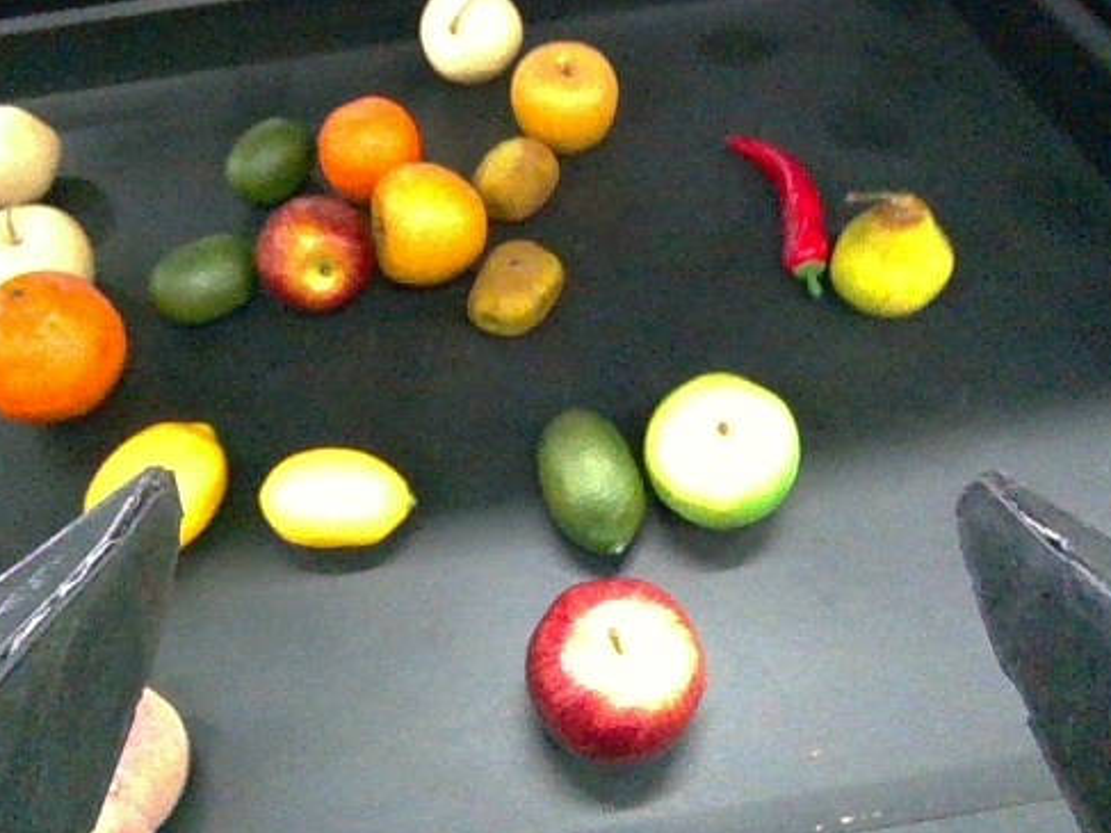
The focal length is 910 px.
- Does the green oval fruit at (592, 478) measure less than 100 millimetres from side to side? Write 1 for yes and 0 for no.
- 1
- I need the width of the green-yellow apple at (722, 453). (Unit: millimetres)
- Approximately 84 millimetres.
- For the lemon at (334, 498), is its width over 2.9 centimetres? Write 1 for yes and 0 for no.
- 1
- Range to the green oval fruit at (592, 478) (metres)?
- The green oval fruit at (592, 478) sits about 0.490 metres away.
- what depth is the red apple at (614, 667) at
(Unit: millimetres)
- 400 millimetres or so.
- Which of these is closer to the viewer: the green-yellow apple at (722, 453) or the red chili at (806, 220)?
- I'd say the green-yellow apple.
